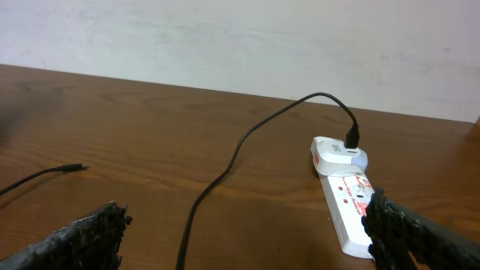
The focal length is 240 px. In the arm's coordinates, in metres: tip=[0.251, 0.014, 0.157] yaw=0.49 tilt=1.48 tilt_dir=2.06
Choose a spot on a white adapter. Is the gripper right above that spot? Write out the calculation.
White adapter: at (340, 163)
Spot straight below the gripper: below the picture
Error right in the picture ≈ 0.145 m
Error up in the picture ≈ 0.198 m
Picture right, in the arm's axes = (cos(yaw), sin(yaw)) = (cos(0.49), sin(0.49)) = (0.882, 0.471)
Picture up, in the arm's axes = (-sin(yaw), cos(yaw)) = (-0.471, 0.882)
Move = error right · picture right + error up · picture up = 0.145 · (0.882, 0.471) + 0.198 · (-0.471, 0.882) = (0.035, 0.243) m
Target = tip + move = (0.251, 0.014) + (0.035, 0.243) = (0.286, 0.257) m
Length of the move = √(0.035² + 0.243²) = 0.246 m
Lined up (within 0.02 m)? 0.246 ≥ 0.02, so no
